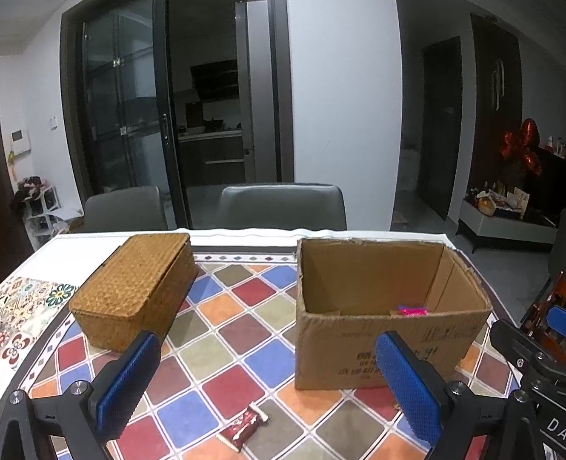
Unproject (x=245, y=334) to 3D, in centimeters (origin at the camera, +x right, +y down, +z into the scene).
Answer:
(-6.0, 16.9, 39.7)

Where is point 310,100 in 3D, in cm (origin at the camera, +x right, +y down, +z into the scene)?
(14.8, -67.5, 124.2)

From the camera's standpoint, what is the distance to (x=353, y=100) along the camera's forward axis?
1225 mm

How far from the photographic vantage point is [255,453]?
0.718ft

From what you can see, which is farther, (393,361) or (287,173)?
(287,173)

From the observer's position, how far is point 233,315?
0.436 meters

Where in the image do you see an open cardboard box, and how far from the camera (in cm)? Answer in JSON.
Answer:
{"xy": [340, 348], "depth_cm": 25.0}

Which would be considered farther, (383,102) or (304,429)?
(383,102)

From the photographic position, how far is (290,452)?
22.1 cm

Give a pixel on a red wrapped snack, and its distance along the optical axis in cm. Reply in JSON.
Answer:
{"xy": [244, 425], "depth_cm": 24.0}

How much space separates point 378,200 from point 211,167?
8.346 feet

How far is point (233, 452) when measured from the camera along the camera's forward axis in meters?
0.220

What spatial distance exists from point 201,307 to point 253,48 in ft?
4.868

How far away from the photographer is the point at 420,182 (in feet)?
10.639

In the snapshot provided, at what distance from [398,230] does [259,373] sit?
5.797 ft

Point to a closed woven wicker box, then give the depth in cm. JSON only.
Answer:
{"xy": [135, 288], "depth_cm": 35.8}

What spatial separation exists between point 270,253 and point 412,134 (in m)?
3.442

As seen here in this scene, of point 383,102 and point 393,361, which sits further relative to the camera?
point 383,102

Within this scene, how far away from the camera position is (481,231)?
1.847m

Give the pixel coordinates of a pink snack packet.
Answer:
[413, 310]

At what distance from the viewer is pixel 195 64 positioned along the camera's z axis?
290.2 centimetres
